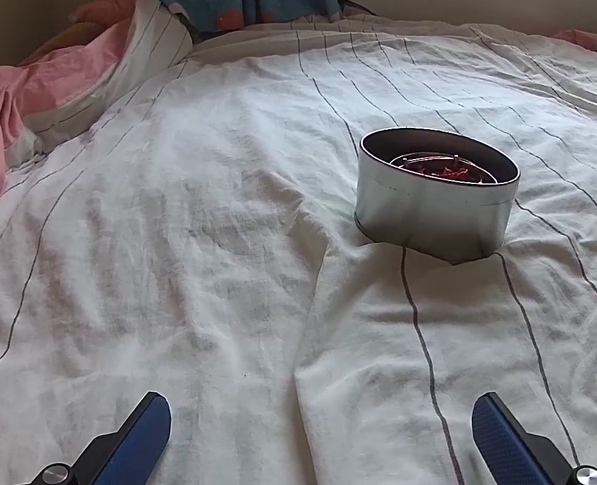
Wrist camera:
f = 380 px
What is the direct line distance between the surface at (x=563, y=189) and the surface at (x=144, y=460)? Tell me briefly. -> 293 mm or so.
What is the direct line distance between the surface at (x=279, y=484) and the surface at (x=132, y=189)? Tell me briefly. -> 218 mm or so.
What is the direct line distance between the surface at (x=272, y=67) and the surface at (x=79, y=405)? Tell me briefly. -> 622 mm or so.
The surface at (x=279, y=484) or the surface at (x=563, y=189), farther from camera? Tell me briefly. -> I think the surface at (x=563, y=189).
